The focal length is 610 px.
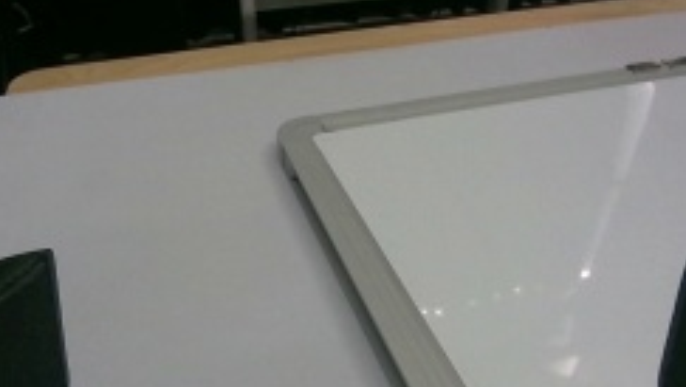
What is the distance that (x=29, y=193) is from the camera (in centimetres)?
29.3

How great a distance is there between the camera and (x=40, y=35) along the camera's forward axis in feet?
5.569

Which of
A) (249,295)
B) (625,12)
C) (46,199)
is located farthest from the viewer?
(625,12)

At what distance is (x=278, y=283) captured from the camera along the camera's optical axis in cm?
23.7

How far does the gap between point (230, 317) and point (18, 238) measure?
0.115 meters

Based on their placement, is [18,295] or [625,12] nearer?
[18,295]

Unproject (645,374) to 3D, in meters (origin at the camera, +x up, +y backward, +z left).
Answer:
(-0.057, -0.193, -0.094)

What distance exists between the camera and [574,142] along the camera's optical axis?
1.021ft

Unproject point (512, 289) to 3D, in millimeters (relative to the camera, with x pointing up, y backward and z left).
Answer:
(-35, -224, -61)

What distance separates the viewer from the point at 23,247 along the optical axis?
10.21 inches

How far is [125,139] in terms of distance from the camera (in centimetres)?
33.7

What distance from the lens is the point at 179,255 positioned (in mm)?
252

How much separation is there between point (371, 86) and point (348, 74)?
23mm

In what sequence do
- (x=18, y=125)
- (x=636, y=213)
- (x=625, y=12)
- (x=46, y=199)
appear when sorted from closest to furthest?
(x=636, y=213)
(x=46, y=199)
(x=18, y=125)
(x=625, y=12)

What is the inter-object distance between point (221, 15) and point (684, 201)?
1632mm

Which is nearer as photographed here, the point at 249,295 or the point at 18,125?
the point at 249,295

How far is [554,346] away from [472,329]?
0.087 ft

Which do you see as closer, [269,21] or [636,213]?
[636,213]

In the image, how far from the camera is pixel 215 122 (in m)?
0.352

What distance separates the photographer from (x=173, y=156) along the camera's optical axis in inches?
12.61

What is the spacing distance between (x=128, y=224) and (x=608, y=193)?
0.212 meters

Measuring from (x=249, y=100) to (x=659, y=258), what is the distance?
0.238 metres

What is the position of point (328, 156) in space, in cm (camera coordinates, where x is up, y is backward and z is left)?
(1.7, -30.0, 0.7)
